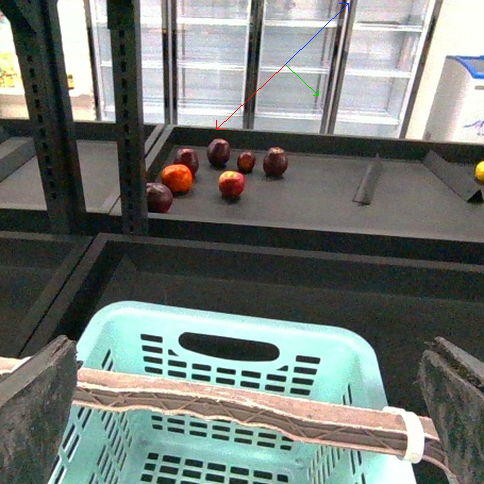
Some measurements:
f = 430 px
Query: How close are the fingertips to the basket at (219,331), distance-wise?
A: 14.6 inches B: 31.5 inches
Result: A
